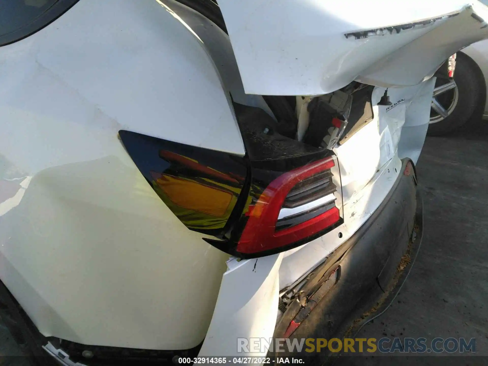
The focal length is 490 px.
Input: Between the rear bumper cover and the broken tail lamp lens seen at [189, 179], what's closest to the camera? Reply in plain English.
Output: Should be the broken tail lamp lens.
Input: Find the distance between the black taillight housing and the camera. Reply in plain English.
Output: Around 98.8 cm.
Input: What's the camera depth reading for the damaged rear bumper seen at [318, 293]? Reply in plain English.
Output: The damaged rear bumper seen at [318, 293] sits about 122.9 cm away.
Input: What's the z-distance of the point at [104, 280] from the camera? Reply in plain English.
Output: 105.8 cm from the camera.
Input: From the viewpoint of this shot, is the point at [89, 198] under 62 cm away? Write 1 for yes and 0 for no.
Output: 0
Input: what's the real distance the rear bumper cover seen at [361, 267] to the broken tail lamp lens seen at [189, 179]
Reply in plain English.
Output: Close to 59.9 cm.
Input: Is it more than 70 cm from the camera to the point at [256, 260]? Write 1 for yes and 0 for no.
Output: 1
